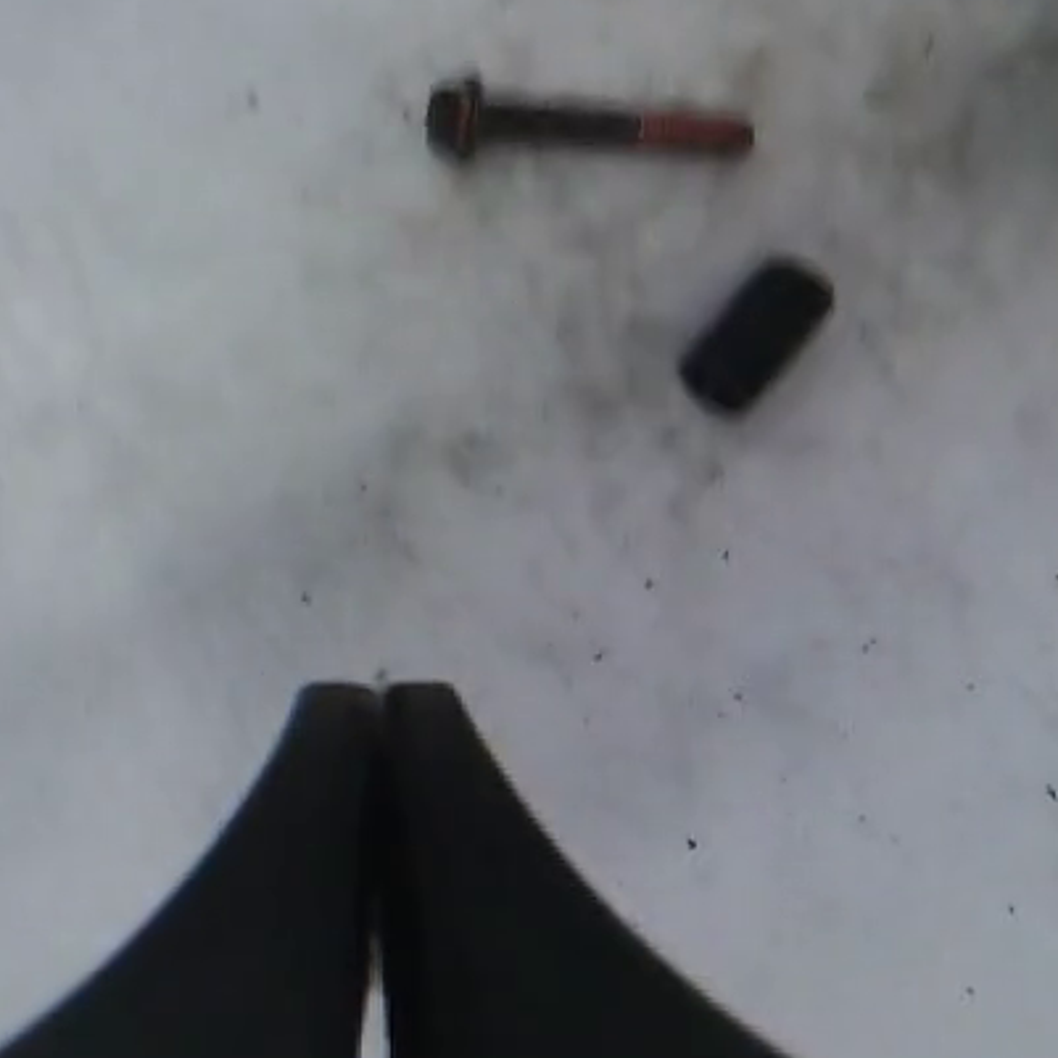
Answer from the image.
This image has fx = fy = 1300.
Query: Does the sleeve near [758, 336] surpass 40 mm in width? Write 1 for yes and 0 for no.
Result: 0
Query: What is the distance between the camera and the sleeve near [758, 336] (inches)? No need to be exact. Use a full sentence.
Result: The sleeve near [758, 336] has a depth from the camera of 11 in.
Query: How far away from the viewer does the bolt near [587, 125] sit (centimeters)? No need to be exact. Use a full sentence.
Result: The distance between the lens and the bolt near [587, 125] is 29 cm.
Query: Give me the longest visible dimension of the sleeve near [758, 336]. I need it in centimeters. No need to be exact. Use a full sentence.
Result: At full length, the sleeve near [758, 336] measures close to 4 cm.
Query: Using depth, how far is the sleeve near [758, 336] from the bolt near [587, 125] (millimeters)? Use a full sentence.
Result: The estimated distance from the bolt near [587, 125] to the sleeve near [758, 336] is 61 mm.
